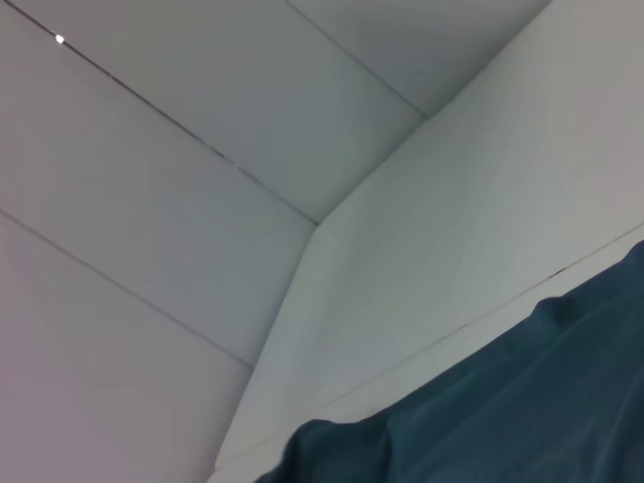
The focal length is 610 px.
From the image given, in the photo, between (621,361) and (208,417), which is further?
(208,417)

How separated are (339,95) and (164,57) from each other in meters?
0.349

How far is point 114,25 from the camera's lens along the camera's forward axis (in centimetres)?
116.7

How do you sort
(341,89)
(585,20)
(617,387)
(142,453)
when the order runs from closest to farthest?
(617,387) → (585,20) → (142,453) → (341,89)

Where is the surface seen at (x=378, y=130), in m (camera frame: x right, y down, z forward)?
(0.101, -0.226, 1.197)

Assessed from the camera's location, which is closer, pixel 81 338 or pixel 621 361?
pixel 621 361

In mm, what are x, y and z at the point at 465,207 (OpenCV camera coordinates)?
(168, -46, 746)

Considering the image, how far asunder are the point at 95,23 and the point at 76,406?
0.708m

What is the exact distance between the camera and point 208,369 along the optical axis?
1120 mm

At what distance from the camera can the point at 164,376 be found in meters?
1.073

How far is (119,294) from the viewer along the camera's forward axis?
109.5 cm

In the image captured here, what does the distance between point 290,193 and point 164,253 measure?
32.7 cm

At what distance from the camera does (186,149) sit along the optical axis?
1.309 m

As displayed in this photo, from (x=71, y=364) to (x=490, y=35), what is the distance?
2.856ft

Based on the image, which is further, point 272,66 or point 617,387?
point 272,66

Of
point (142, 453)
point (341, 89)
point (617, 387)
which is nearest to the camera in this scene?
point (617, 387)

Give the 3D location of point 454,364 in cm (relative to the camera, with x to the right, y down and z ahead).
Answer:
(11.4, 10.8, 55.0)

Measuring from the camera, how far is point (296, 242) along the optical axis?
137.2 centimetres

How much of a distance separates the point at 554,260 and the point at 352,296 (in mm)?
437

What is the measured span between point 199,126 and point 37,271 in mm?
445

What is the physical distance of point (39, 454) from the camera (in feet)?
3.021

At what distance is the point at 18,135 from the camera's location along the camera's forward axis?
1.120 meters

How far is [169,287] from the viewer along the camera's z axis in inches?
45.37
